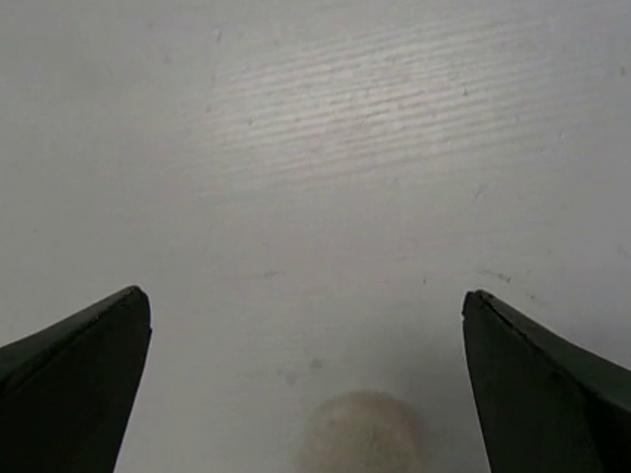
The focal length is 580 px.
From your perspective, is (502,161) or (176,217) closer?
(502,161)

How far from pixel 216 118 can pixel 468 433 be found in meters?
0.208

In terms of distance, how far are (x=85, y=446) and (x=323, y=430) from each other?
0.564 ft

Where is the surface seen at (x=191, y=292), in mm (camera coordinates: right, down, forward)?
(-67, 30, 317)

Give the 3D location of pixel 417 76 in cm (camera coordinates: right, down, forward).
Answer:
(5.1, -8.0, 28.8)

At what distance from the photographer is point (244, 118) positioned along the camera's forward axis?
0.307 m

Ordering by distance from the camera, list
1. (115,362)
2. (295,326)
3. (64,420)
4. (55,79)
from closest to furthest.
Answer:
(64,420) → (115,362) → (295,326) → (55,79)

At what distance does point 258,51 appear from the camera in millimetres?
304

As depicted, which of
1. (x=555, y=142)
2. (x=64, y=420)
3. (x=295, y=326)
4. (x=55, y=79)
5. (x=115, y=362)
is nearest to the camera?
(x=64, y=420)

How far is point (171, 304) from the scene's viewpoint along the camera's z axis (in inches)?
12.59

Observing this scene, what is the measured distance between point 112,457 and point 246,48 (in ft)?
0.757

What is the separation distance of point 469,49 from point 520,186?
0.072m

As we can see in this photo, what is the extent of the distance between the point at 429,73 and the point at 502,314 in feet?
0.635

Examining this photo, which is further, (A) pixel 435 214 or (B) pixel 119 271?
(B) pixel 119 271

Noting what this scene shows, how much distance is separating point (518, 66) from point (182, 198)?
18.5cm

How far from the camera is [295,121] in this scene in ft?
0.990

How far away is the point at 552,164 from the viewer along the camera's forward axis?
27.8cm

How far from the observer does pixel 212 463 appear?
0.319 metres

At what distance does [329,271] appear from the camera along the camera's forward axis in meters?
0.302

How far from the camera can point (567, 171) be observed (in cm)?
27.7

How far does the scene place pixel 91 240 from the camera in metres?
0.327

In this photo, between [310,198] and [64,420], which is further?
[310,198]

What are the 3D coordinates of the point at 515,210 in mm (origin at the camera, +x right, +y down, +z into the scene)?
(98, -13, 282)
